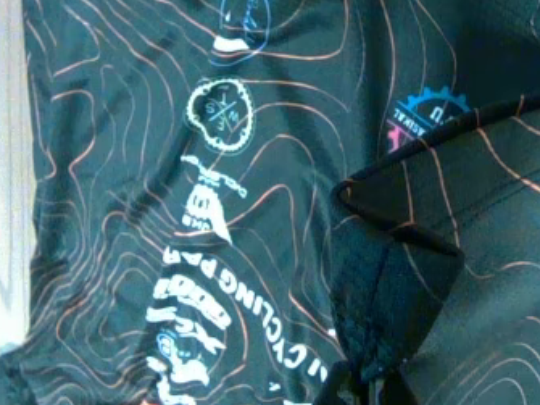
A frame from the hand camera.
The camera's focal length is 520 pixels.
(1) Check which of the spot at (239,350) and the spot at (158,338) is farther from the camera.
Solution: spot at (158,338)
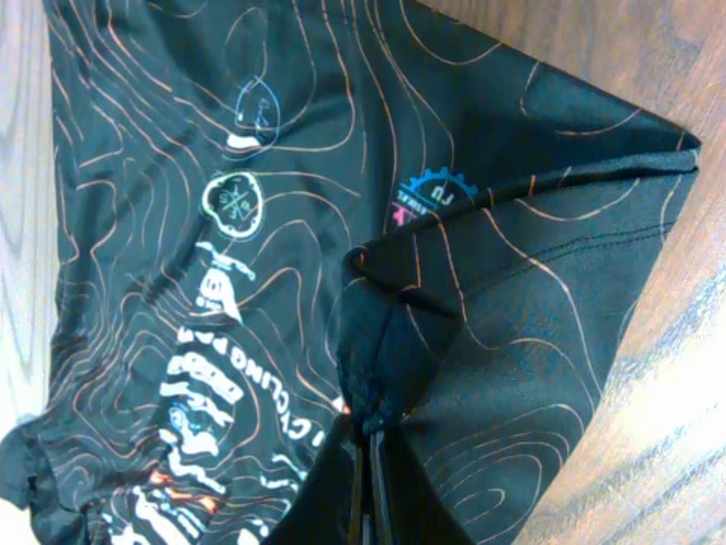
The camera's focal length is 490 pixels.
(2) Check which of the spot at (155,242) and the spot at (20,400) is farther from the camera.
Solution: spot at (20,400)
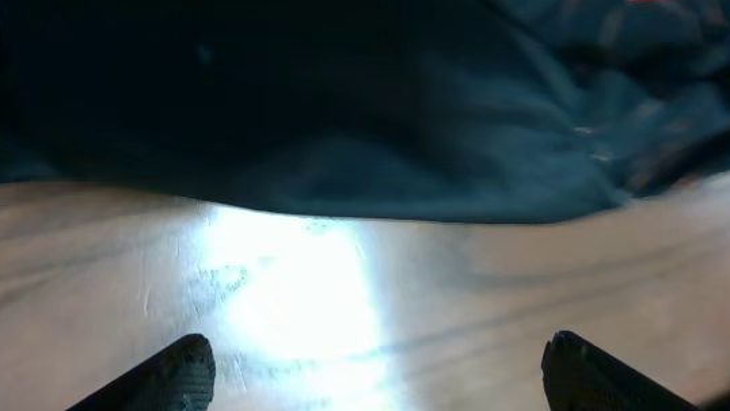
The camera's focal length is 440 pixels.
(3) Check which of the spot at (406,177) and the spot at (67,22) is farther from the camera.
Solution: spot at (406,177)
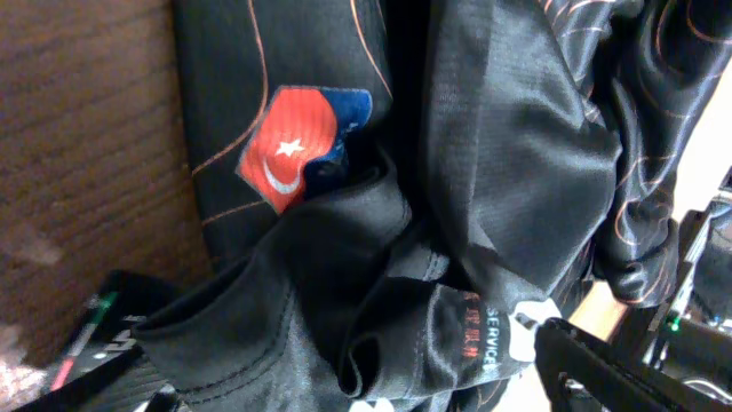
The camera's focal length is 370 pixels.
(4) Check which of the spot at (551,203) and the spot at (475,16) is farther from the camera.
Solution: spot at (551,203)
